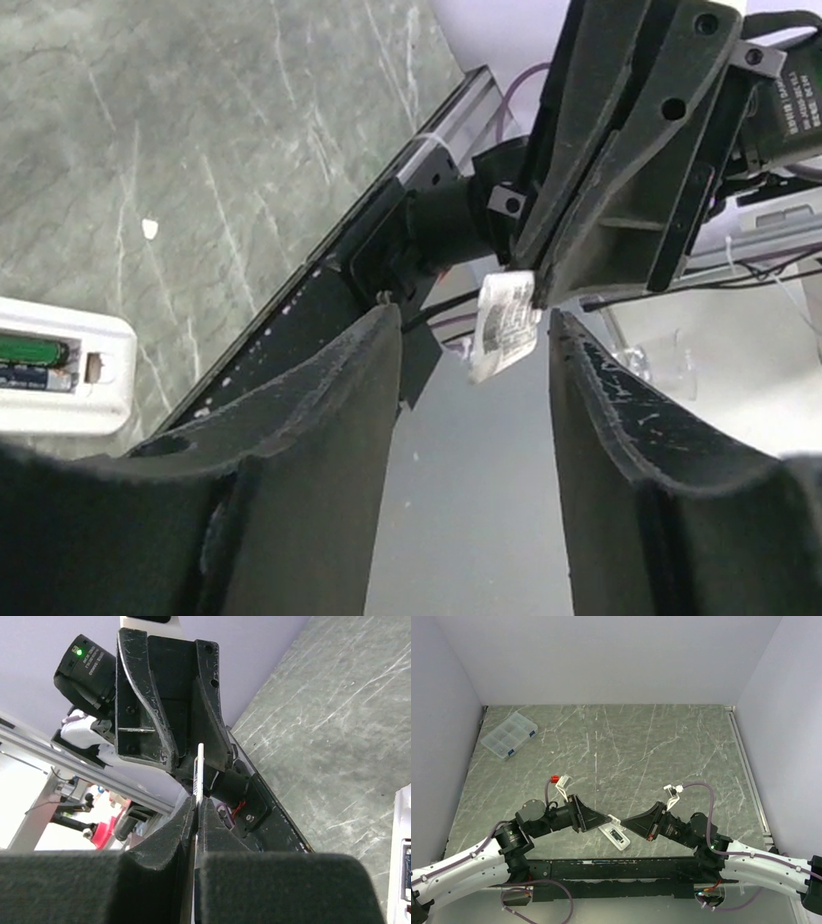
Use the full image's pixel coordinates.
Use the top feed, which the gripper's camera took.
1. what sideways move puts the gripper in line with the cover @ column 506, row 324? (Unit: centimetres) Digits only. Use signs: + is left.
-0.7
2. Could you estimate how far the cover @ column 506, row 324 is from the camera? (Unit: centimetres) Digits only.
15.9
